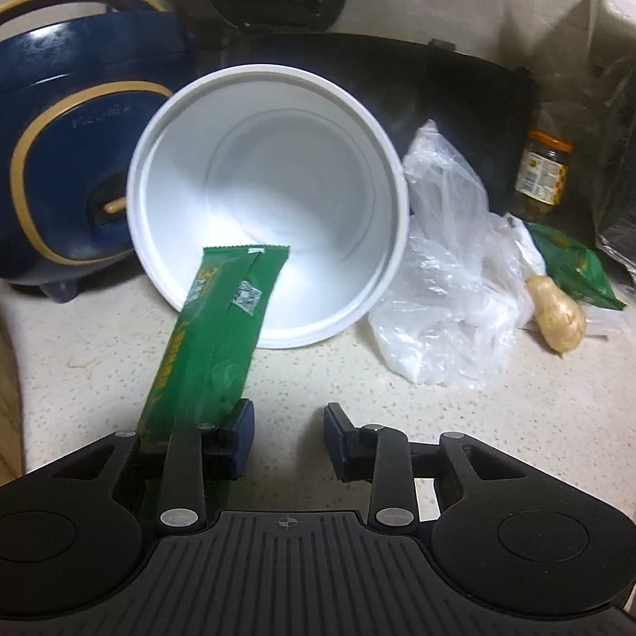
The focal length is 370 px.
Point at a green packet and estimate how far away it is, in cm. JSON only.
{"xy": [205, 365], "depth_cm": 15.3}
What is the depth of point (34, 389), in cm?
17.3
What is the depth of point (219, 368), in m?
0.16
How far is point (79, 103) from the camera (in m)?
0.14
